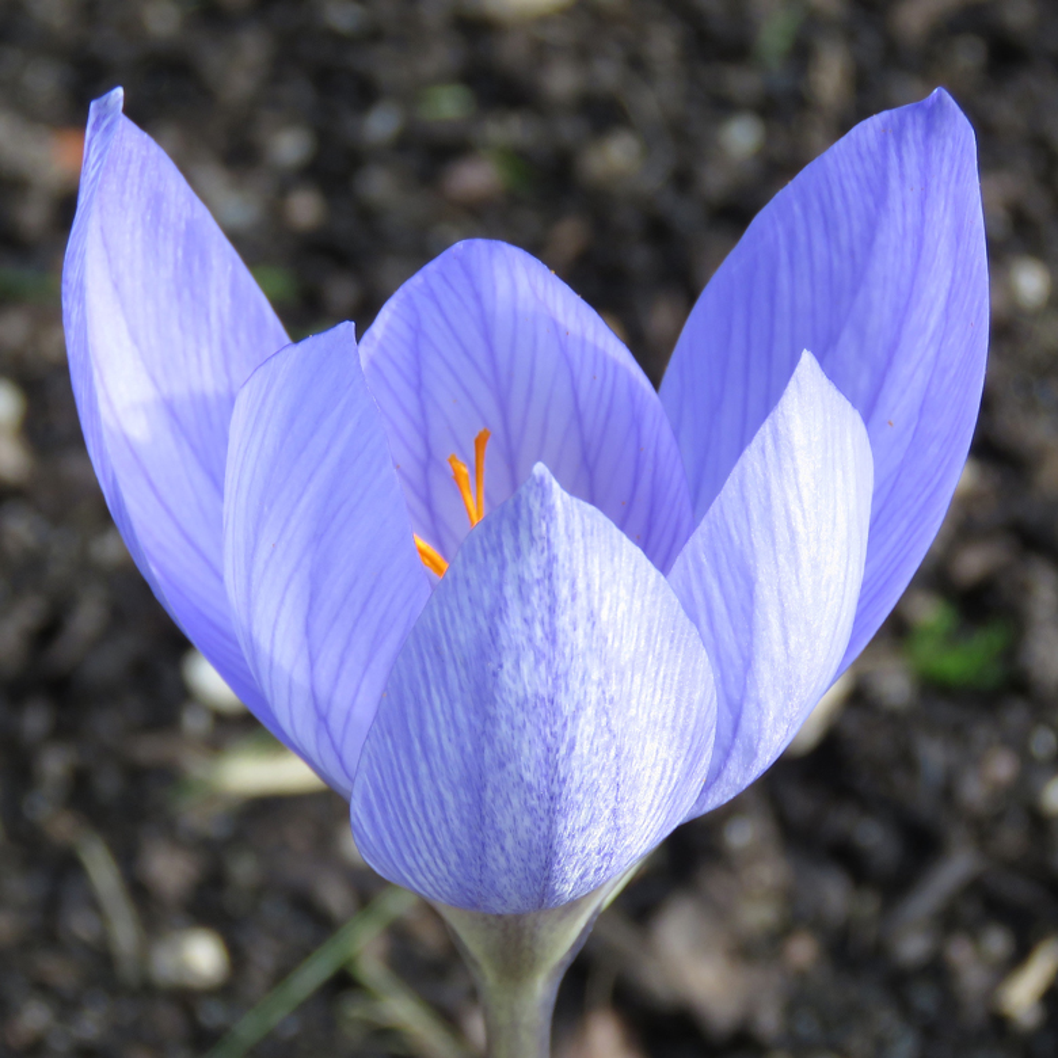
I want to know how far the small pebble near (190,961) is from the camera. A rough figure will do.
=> 20cm.
